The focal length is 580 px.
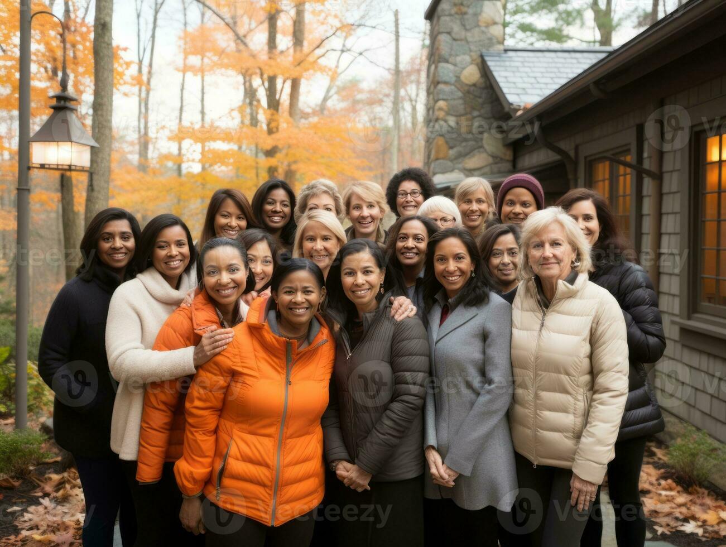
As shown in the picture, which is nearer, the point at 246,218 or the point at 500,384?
the point at 500,384

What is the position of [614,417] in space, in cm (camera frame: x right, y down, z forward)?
(104, 59, 239)

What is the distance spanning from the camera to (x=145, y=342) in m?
2.67

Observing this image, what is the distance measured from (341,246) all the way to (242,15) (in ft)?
46.7

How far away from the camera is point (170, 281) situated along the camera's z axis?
290 centimetres

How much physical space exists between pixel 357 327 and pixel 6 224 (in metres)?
12.3

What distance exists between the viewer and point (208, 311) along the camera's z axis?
2.60 meters

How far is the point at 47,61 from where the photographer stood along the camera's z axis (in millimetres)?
9531

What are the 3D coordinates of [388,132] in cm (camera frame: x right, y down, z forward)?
(102, -573, 2353)

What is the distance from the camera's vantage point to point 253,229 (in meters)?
3.43

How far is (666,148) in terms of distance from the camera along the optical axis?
18.2ft

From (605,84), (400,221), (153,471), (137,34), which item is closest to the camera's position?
(153,471)

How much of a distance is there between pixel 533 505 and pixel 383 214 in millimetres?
2068

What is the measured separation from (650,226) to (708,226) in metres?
0.78

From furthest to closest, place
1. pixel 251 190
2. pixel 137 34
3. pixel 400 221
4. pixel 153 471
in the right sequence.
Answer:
pixel 137 34
pixel 251 190
pixel 400 221
pixel 153 471

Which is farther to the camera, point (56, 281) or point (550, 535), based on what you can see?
point (56, 281)

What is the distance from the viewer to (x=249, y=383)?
237 centimetres

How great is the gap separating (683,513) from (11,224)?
1344 cm

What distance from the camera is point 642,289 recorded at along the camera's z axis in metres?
2.80

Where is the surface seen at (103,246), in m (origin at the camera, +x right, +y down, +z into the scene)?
(-1.32, -0.14, 2.95)

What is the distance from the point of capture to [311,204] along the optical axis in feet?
12.9

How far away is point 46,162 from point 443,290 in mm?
4417
